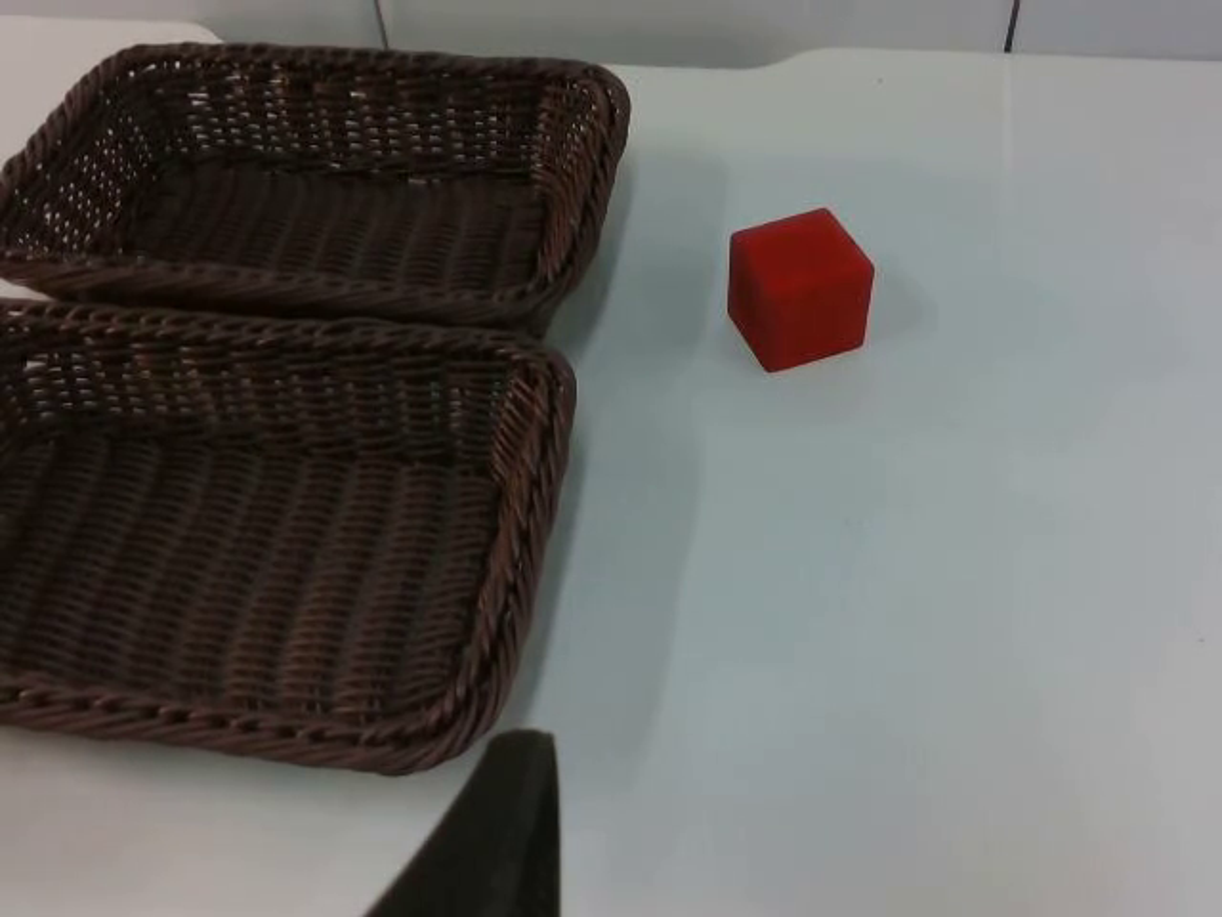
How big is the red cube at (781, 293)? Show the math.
Physical span: about 7.1 cm
Edges: (729, 308), (873, 269)
Span in pixels = sqrt((873 - 729)^2 + (308 - 269)^2) = 149 px
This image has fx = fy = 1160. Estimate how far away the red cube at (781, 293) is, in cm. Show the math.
Distance = focal length * physical span / span in pixels = 1160 * 7.1 / 149 = 55.3 cm
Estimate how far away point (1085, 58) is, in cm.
69.4
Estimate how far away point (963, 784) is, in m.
0.403
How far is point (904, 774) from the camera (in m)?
0.407
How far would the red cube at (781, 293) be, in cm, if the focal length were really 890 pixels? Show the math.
Distance = focal length * physical span / span in pixels = 890 * 7.1 / 149 = 42.4 cm
